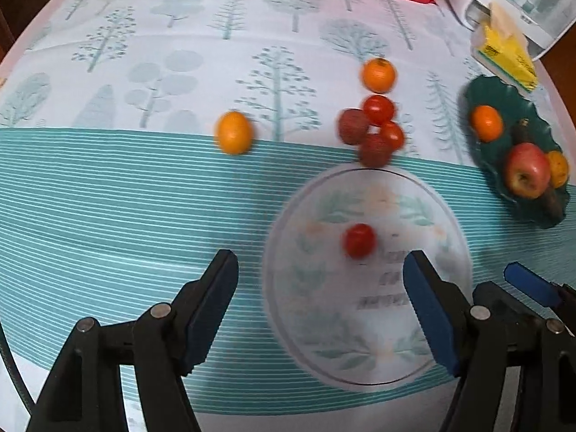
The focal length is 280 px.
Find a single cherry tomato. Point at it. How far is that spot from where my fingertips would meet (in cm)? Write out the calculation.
Where the fingertips would meet: at (316, 256), depth ≈ 13.1 cm
Single cherry tomato: at (360, 240), depth ≈ 21.1 cm
Forward = object depth - fingertip depth = 21.1 - 13.1 = 8.0 cm
Right of the fingertips ≈ 3.3 cm
Down from the fingertips ≈ 1.0 cm
Straight-line distance = √(forward² + right² + down²) = √(8.0² + 3.3² + 1.0²) = 8.7 cm
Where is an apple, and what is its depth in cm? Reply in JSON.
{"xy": [527, 169], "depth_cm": 25.5}
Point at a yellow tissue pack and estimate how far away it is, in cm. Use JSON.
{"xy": [505, 54], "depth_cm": 36.8}
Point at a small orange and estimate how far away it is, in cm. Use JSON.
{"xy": [235, 132], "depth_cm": 21.2}
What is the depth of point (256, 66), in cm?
27.5
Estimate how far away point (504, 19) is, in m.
0.36
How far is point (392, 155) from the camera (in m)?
0.27
